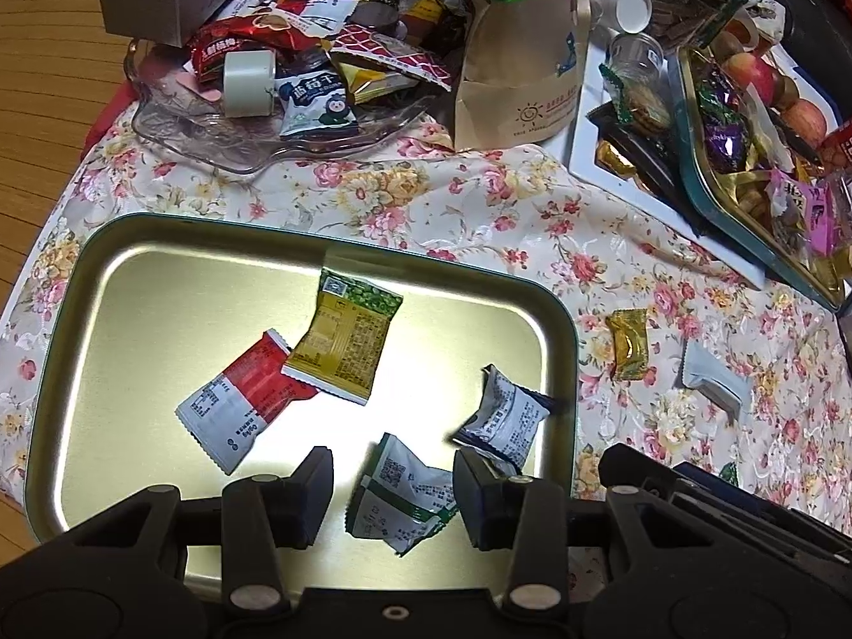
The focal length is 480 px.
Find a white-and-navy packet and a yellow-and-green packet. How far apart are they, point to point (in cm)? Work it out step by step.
White-and-navy packet: pixel (508, 419), depth ≈ 26.4 cm
Yellow-and-green packet: pixel (345, 339), depth ≈ 26.9 cm
Difference in the image plane ≈ 10.3 cm
Depth difference = 26.9 - 26.4 = 0.5 cm
Total distance = √(difference in the image plane² + depth difference²) = √(10.3² + 0.5²) = 10.3 cm
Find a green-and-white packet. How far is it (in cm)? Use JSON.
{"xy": [403, 502], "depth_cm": 25.0}
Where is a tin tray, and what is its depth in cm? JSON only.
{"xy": [151, 288], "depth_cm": 26.4}
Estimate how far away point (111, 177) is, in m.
0.261
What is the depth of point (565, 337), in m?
0.287
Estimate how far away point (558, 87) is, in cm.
30.0
